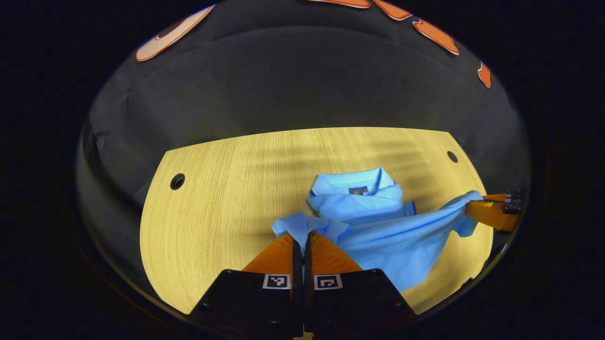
How far is the spot at pixel [366, 209] from me, looking through this camera? Round it.
Estimated at 23 centimetres.
what is distance of the spot at pixel [232, 104] to the camera
Round it.
That's 27 centimetres.
which one closer to camera, the spot at pixel [407, 153] or the spot at pixel [231, 228]?
The nearer one is the spot at pixel [231, 228].
